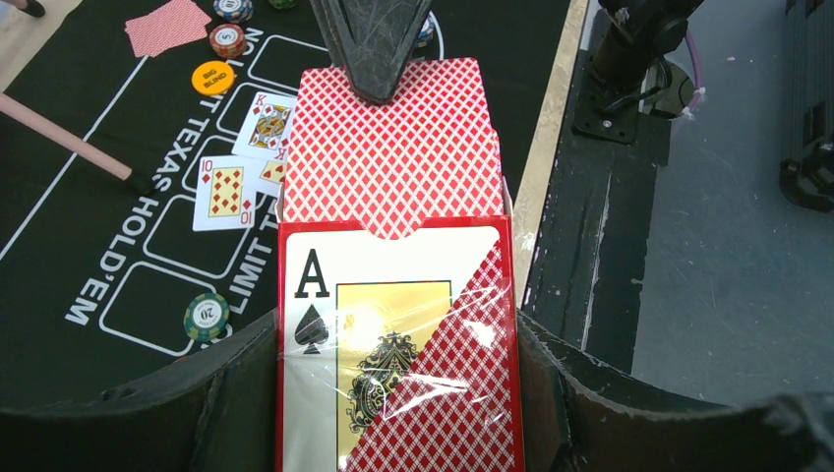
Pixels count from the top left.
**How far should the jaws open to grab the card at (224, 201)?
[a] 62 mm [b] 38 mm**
a

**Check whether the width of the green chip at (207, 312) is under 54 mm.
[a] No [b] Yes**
b

